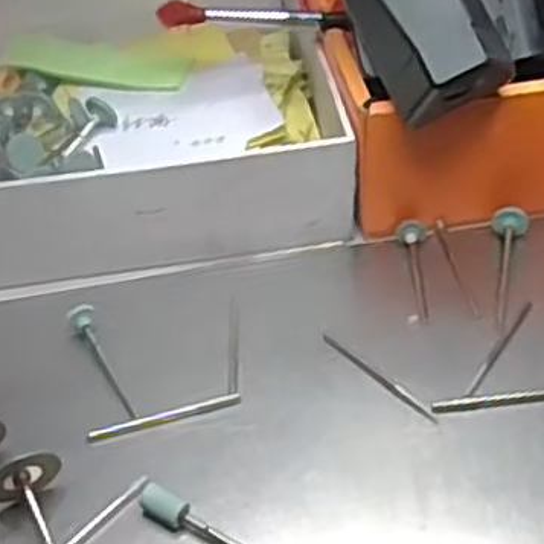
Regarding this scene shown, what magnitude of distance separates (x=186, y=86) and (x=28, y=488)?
0.17 metres

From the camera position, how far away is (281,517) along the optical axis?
0.24 metres

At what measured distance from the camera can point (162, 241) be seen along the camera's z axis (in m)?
0.30

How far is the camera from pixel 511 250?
30.8cm

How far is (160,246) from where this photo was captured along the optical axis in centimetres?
30.5

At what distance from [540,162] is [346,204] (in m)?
0.06

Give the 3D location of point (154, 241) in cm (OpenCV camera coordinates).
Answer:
(-3.8, -1.0, 30.4)

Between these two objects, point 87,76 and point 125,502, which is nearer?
point 125,502

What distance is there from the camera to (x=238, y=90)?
0.34m

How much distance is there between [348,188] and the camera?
0.30m

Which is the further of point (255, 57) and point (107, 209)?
point (255, 57)

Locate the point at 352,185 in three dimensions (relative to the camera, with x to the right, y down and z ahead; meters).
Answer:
(0.025, -0.027, 0.303)

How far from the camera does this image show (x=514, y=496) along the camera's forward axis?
242 millimetres

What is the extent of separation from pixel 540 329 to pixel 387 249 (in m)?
0.06

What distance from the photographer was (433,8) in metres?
0.26

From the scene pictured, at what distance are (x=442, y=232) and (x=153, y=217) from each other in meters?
0.10

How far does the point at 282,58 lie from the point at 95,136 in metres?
0.08

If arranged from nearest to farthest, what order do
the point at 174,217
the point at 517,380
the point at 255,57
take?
the point at 517,380, the point at 174,217, the point at 255,57

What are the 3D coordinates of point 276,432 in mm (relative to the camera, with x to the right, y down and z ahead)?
(1, 43, 260)

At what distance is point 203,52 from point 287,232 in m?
0.09

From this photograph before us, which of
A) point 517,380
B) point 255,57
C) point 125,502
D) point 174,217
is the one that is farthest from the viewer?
point 255,57

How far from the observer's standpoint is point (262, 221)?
0.31m
